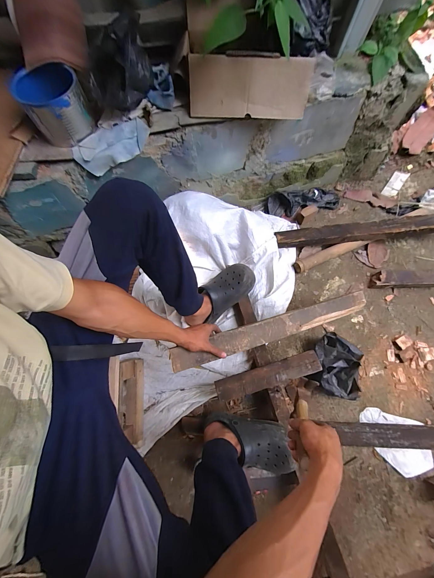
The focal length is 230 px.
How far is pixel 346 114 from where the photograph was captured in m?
0.777

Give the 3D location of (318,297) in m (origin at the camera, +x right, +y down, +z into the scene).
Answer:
(0.385, 0.031, 0.896)

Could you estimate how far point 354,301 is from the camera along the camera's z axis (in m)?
0.735

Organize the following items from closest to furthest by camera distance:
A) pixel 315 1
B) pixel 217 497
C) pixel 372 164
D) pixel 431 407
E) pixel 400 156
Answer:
pixel 217 497
pixel 315 1
pixel 431 407
pixel 372 164
pixel 400 156

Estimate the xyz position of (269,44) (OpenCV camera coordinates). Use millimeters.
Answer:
(129, -602, 572)

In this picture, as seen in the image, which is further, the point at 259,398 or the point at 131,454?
the point at 259,398

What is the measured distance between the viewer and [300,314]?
69.7 centimetres

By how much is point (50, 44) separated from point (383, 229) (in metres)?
1.141

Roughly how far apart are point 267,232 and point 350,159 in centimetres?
49.5

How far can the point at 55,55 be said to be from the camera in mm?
570

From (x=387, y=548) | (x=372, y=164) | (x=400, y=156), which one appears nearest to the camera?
(x=387, y=548)

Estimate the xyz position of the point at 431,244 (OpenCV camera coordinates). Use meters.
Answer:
(0.872, -0.184, 0.969)

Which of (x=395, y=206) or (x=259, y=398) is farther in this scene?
(x=395, y=206)

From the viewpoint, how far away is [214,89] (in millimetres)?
607

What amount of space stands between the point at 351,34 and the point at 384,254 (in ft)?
2.373

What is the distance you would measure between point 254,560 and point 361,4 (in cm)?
120.5

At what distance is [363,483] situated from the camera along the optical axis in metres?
0.726

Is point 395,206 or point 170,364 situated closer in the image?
point 170,364

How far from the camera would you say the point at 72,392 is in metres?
0.387

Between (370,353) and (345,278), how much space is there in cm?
28.5

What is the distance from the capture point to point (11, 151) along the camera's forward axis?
62.3 centimetres

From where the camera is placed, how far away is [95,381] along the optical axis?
0.413 meters

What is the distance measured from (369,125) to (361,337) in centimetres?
75.9
